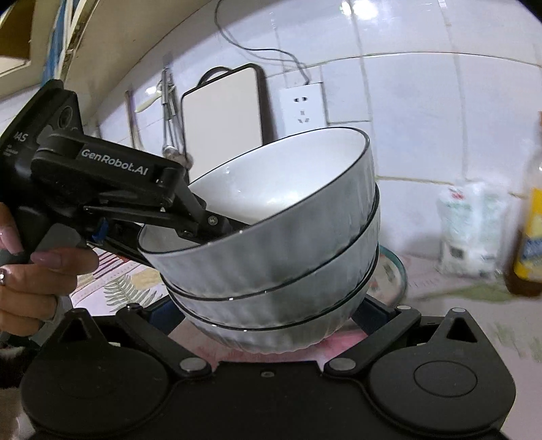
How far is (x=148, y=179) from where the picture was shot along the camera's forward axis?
100 mm

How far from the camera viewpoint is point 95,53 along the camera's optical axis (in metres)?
0.45

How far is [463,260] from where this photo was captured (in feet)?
0.92

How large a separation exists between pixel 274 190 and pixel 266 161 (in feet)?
0.07

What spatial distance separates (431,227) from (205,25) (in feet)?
2.08

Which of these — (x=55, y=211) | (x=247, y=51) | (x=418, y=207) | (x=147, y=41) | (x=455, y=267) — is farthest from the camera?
(x=147, y=41)

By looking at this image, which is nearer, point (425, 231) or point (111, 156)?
point (111, 156)

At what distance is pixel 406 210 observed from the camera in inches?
14.62

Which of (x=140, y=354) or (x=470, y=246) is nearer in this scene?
(x=140, y=354)

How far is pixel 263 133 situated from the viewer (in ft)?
1.47

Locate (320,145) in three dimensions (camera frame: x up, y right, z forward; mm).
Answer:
(54, 32, 142)

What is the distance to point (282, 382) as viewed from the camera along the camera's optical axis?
0.173 ft

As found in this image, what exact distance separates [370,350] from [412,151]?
36.3cm

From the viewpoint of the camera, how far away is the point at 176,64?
53.7cm

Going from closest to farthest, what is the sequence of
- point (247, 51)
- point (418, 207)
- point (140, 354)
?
point (140, 354) → point (418, 207) → point (247, 51)

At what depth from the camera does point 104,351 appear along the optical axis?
55 mm

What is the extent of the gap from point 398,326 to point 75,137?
6.04 inches

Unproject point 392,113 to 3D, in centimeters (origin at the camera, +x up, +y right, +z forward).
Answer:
(18.5, 19.1, 31.6)

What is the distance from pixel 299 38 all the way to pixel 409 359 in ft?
1.54

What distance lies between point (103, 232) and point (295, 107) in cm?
37.7

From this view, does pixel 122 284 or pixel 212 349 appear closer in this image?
pixel 212 349

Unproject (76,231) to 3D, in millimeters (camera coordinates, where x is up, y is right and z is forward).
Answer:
(3, -136, 145)

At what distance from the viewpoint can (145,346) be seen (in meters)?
0.06
